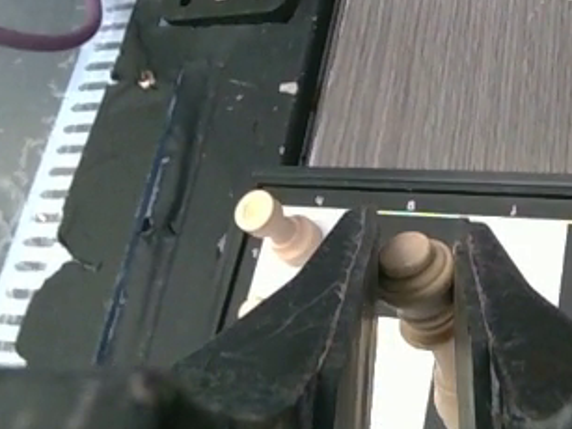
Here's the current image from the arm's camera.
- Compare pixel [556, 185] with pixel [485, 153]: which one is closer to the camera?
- pixel [556, 185]
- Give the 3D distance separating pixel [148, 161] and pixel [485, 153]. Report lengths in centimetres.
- approximately 14.8 cm
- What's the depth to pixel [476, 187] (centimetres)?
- approximately 25.9 cm
